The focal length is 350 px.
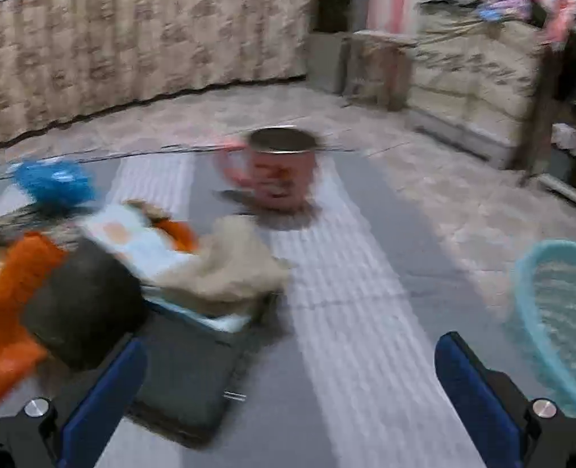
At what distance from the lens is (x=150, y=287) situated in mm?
228

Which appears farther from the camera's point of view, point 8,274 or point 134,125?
point 134,125

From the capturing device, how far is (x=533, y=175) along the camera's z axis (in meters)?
1.765

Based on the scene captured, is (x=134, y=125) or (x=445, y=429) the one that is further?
(x=134, y=125)

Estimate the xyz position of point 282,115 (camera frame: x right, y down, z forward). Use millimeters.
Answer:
(-34, -741, 2111)

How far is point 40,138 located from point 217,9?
5.079 feet

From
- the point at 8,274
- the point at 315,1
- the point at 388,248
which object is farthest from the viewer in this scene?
the point at 315,1

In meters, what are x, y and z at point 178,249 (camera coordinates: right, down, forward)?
(-0.088, 0.013, 0.274)

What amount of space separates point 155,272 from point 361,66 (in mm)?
2695

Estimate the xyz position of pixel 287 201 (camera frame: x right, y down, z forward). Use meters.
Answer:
(-0.001, -0.032, 0.343)

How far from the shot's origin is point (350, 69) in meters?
2.503

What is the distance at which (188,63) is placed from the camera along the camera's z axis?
2.309 m

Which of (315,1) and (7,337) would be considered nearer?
(7,337)

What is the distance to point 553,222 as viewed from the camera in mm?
1343

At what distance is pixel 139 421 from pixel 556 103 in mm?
2286

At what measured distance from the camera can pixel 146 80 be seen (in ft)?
7.096

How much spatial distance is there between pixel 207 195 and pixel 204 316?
0.187m

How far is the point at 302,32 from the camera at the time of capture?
2676 millimetres

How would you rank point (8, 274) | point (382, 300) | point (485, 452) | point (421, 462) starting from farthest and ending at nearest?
point (382, 300) > point (8, 274) > point (421, 462) > point (485, 452)

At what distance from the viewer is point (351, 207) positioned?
0.371m

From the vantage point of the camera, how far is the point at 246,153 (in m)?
0.317

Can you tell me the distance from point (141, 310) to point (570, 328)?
0.486m
